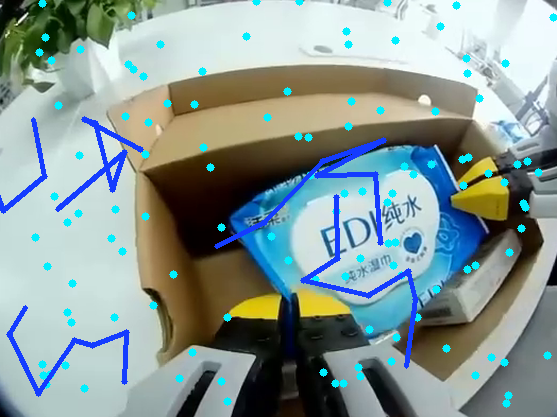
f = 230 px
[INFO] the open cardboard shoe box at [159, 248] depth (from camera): 4 in.
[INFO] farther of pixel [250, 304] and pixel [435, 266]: Pixel [435, 266].
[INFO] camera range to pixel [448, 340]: 4 in.
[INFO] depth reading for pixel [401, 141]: 6 in.
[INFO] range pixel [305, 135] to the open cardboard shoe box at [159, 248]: 4 in.
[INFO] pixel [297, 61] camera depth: 13 in.
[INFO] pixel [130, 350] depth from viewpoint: 5 in.
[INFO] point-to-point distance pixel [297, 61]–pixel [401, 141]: 11 in.
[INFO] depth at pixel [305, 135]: 5 in.
